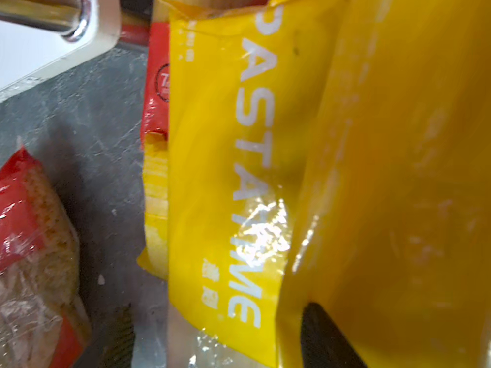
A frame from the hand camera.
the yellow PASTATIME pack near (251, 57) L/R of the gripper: Right
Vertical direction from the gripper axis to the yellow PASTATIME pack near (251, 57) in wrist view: Up
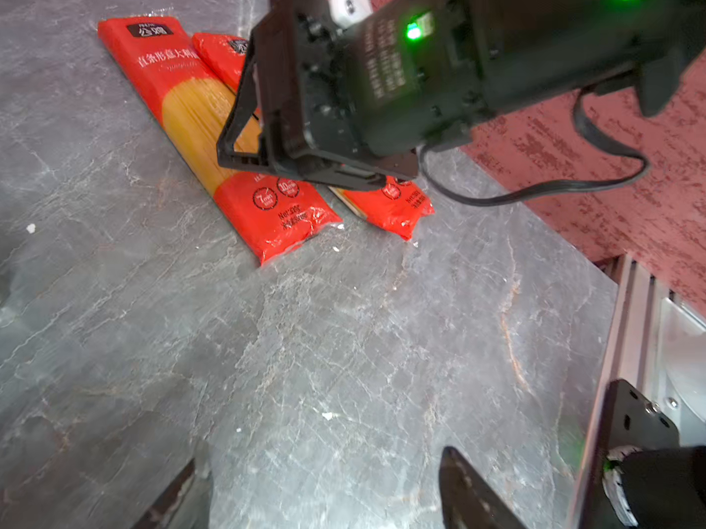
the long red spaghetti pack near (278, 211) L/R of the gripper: Left
